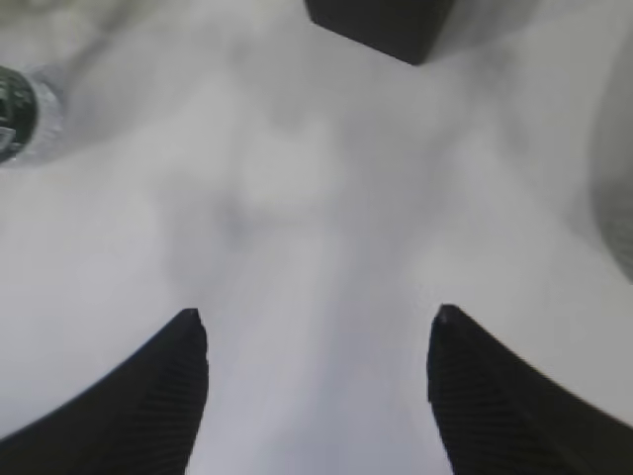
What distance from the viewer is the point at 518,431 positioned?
0.237ft

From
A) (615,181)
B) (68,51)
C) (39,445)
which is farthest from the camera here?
(68,51)

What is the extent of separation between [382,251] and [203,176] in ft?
0.387

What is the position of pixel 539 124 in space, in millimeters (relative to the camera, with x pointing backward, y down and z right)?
(-268, -52, 121)

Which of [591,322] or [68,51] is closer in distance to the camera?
[591,322]

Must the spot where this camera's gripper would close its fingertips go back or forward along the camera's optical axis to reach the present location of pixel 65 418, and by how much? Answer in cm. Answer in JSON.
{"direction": "back", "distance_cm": 4.9}

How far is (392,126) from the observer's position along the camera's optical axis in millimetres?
280

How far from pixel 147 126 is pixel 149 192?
1.63 inches

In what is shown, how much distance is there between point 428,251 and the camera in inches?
10.91

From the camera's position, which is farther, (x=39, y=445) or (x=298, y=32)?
(x=298, y=32)

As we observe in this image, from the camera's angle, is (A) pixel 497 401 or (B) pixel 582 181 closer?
(A) pixel 497 401

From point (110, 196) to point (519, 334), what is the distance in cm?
25.7

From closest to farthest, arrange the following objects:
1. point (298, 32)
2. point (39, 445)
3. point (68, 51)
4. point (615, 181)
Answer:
point (39, 445), point (615, 181), point (298, 32), point (68, 51)

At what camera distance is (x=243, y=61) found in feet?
0.967

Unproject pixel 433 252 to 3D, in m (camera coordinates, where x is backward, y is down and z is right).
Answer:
(-0.277, 0.020, 0.066)

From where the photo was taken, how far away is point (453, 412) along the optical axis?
0.101 meters

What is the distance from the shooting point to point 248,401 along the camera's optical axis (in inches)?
11.51

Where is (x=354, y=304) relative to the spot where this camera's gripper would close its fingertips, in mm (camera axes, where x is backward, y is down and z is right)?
(-162, 25, 22)

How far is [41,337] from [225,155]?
0.167 meters

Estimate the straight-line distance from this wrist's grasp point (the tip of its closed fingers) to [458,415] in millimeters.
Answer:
40

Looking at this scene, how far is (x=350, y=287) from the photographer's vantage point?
0.931 ft

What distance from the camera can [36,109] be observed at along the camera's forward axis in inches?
11.08

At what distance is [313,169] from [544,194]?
130 mm

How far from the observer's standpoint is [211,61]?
0.298 m

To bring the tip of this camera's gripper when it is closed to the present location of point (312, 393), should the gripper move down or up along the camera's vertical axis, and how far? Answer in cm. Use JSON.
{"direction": "down", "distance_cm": 7.8}

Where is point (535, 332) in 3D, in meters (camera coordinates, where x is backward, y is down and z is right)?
(-0.269, 0.063, 0.119)

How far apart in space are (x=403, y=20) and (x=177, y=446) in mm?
196
